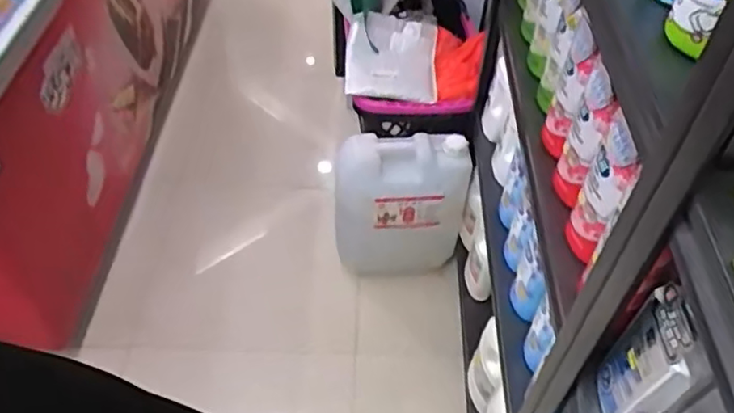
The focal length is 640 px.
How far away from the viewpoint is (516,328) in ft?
4.137

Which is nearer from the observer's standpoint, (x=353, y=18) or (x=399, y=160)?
(x=399, y=160)

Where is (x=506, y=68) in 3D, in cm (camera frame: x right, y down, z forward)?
(32.8, -32.5, 148.4)

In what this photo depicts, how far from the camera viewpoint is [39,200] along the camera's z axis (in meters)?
1.685

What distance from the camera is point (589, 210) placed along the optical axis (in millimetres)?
851

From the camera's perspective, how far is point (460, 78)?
6.011ft

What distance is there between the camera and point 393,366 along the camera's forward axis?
5.948 feet

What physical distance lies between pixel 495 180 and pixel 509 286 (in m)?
0.342

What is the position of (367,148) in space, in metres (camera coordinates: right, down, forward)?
(0.002, -0.154, 1.694)

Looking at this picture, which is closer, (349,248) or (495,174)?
(495,174)

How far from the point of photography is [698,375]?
1.922 ft

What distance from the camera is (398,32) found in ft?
6.375

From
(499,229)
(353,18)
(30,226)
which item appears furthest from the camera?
(353,18)

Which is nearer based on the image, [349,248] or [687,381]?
[687,381]

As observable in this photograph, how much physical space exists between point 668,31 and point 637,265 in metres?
0.253

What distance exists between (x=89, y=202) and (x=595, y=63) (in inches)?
62.13

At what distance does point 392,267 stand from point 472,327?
0.320 meters

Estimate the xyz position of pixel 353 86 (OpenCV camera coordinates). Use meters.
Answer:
(-0.038, -0.353, 1.884)

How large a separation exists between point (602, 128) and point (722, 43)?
1.170ft

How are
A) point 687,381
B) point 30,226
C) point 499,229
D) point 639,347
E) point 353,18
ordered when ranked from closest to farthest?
point 687,381 < point 639,347 < point 499,229 < point 30,226 < point 353,18

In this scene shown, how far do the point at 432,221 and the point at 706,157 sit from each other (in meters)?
1.285

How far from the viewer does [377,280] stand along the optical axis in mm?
1925

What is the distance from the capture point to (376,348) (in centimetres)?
184.6
